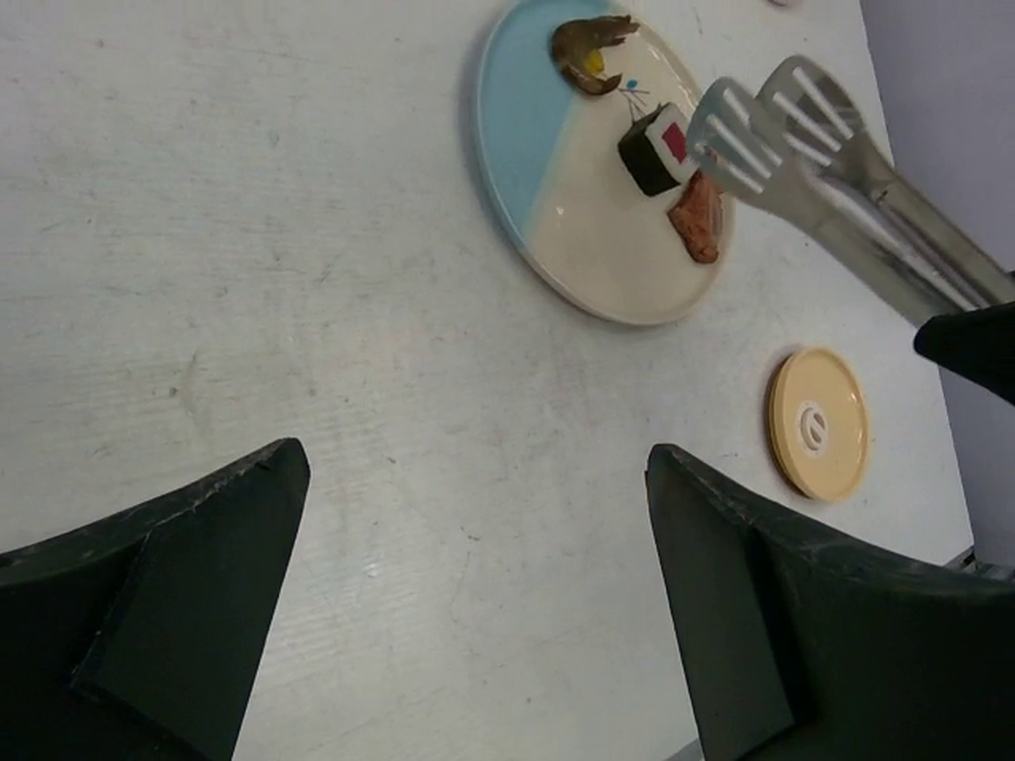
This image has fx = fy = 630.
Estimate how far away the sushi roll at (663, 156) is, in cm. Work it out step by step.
Actual size ≈ 4.7 cm
Endpoints: (641, 117), (680, 185)
Size in the image = √((680 - 641)² + (185 - 117)²) = 78 px
Depth = focal length × actual size / size in the image = 630 × 4.7 / 78 = 38.0 cm
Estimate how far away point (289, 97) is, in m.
0.279
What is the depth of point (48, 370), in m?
0.218
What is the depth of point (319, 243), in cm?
27.8
